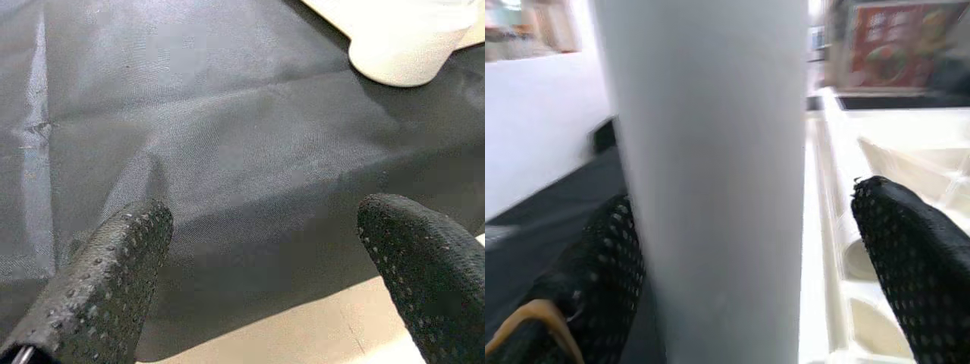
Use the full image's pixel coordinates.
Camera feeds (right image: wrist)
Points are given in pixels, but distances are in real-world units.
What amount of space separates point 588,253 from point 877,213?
0.070m

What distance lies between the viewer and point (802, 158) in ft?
0.204

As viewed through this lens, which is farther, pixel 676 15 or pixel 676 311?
pixel 676 311

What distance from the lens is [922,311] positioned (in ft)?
0.208

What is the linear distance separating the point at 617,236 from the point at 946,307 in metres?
0.068

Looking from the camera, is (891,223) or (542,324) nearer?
(542,324)

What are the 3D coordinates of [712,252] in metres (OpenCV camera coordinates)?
(-0.003, 0.015, 0.059)

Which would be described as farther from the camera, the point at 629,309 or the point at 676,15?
the point at 629,309

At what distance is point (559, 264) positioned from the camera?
0.202 feet

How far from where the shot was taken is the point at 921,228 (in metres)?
0.066

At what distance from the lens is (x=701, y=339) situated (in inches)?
2.75

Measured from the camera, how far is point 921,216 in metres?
0.068

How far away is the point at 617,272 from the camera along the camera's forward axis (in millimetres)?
68

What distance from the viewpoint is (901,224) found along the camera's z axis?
0.070 m

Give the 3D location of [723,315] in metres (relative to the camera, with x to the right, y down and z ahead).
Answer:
(-0.001, 0.031, 0.068)

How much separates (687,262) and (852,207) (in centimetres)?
5.7

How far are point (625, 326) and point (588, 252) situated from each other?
2.0 cm
